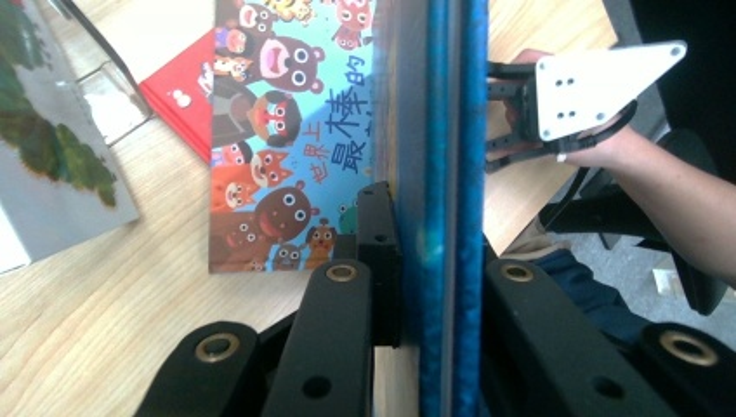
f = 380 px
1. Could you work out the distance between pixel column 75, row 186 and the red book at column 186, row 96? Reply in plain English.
Just about 108 mm.
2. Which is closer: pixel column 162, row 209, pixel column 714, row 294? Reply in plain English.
Pixel column 162, row 209 is closer to the camera.
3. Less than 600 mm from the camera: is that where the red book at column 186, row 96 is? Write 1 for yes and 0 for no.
1
